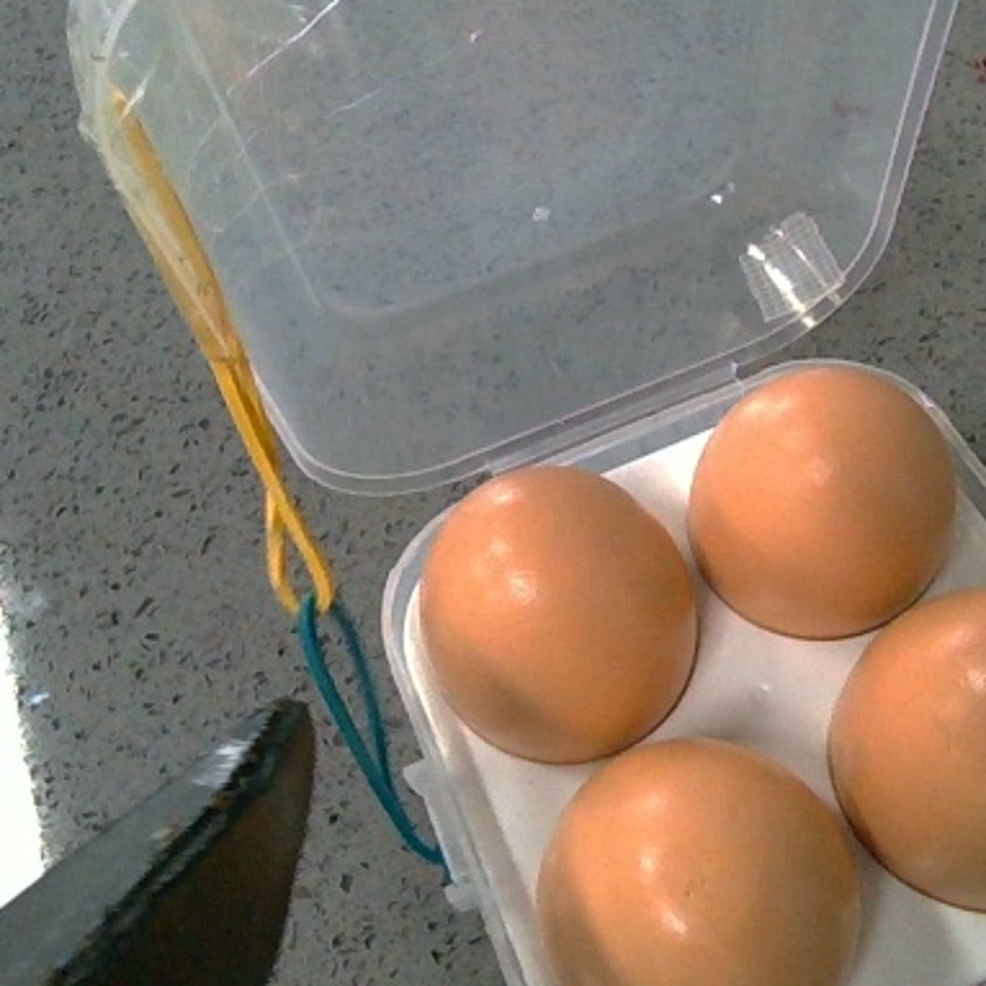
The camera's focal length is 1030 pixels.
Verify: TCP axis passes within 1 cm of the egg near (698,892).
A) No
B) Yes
A
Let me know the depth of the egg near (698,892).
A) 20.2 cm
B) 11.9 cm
B
